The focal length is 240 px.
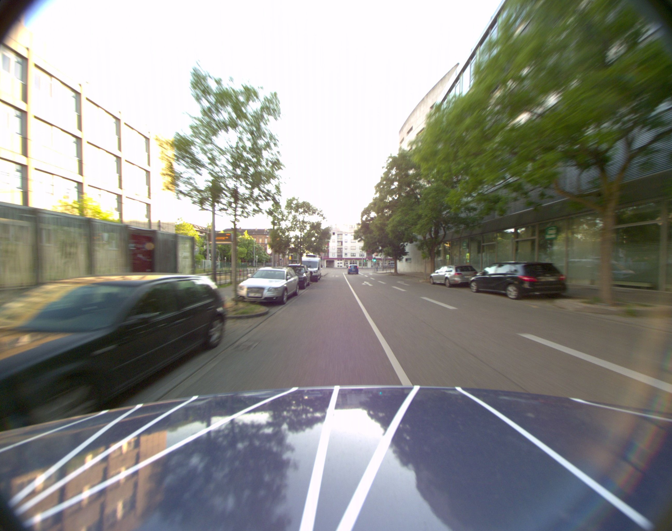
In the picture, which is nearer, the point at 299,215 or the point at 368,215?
the point at 299,215

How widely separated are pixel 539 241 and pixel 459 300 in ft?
26.4

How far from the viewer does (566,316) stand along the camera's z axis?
702cm

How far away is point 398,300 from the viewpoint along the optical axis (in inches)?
433

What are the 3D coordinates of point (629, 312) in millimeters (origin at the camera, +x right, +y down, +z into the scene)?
(7619, 1160, 6143)

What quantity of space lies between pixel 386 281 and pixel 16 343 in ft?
73.2

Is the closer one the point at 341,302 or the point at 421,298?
the point at 341,302

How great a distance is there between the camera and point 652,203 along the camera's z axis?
8950 millimetres

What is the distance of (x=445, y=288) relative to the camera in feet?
51.7

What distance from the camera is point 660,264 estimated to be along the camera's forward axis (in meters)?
8.68

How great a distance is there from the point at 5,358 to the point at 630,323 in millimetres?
11170

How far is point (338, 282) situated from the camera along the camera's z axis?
75.0 ft

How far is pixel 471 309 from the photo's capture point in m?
8.46

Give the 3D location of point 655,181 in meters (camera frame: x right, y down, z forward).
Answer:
(10.19, -2.77, 7.56)

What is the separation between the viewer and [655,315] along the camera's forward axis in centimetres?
622

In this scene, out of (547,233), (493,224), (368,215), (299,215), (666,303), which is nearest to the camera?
(666,303)

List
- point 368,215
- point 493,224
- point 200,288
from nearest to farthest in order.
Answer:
point 200,288, point 493,224, point 368,215

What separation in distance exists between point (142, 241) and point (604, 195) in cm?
1537

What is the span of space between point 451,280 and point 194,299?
14.4 metres

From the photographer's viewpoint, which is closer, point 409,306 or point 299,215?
point 409,306

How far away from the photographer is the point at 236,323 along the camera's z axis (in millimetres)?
6625

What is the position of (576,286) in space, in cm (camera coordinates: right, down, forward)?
(1195, 91, 1180)

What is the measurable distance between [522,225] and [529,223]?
59 cm
